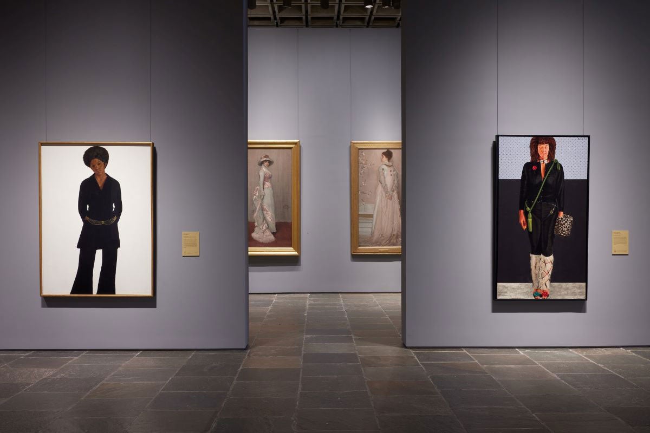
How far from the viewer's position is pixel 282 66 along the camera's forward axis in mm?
10383

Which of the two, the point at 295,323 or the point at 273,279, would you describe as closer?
the point at 295,323

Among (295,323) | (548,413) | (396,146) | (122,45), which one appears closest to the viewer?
(548,413)

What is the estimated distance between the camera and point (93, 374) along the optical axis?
16.6 feet

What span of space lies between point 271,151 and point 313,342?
4.96m

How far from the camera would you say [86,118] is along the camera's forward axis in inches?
234

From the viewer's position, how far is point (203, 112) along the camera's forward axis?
235 inches

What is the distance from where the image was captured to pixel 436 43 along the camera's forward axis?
604cm

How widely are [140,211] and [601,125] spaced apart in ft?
18.0

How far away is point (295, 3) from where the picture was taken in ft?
34.9

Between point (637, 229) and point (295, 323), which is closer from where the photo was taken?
point (637, 229)

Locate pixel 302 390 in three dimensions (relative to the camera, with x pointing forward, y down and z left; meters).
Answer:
(4.59, 1.56, 0.20)

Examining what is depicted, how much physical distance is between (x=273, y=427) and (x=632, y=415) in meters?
2.78

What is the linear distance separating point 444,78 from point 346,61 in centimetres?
476

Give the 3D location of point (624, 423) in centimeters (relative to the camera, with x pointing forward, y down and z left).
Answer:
(383, 155, -224)

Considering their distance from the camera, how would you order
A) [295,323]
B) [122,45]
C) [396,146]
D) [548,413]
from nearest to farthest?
1. [548,413]
2. [122,45]
3. [295,323]
4. [396,146]

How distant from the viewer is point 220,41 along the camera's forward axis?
19.6ft

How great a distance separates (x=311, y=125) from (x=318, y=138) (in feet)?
0.98

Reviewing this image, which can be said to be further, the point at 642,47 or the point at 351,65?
the point at 351,65

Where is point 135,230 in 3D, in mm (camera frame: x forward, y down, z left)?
(5891, 159, 2180)

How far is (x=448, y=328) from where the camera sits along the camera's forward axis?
605cm

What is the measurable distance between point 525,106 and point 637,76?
137cm

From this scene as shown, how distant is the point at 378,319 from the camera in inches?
305
